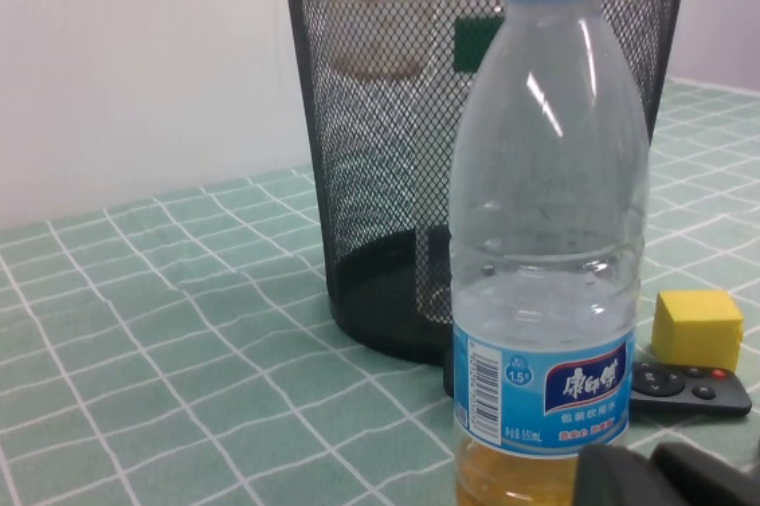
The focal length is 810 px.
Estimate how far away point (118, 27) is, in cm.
68.5
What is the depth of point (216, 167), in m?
0.777
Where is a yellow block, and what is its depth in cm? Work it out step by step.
Pixel: (698, 322)
Edge pixels: (694, 364), (701, 291)
Apparent span = √((701 − 694)² + (364 − 291)²) = 73 px
Real span ≈ 4.0 cm
Distance from the camera = focal length × real span ÷ apparent span = 810 × 4.0 ÷ 73 = 44.4 cm
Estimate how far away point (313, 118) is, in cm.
45.2
